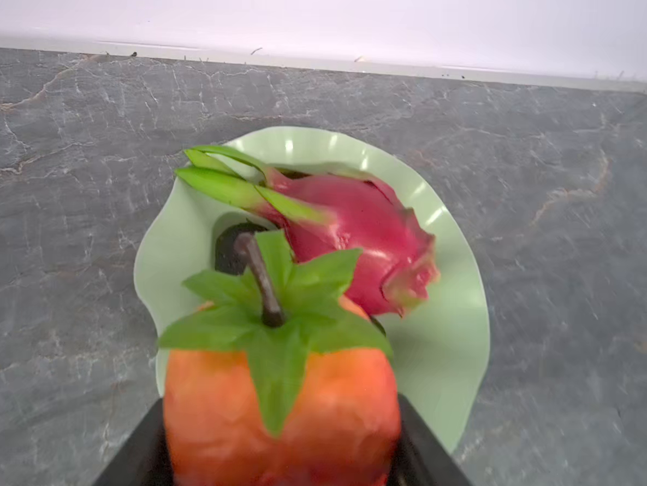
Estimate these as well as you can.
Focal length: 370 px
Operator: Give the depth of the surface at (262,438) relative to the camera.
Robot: The camera is 7cm from the surface at (262,438).
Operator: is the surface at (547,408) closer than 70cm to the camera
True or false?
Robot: true
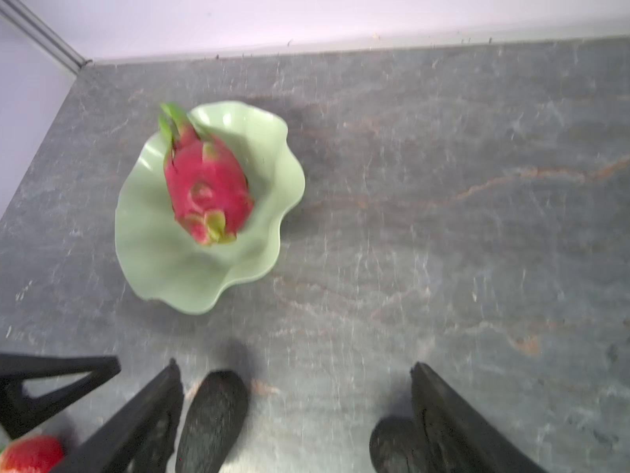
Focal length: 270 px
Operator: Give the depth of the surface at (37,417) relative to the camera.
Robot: The camera is 18cm from the surface at (37,417).
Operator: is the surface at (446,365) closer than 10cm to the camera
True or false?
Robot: false
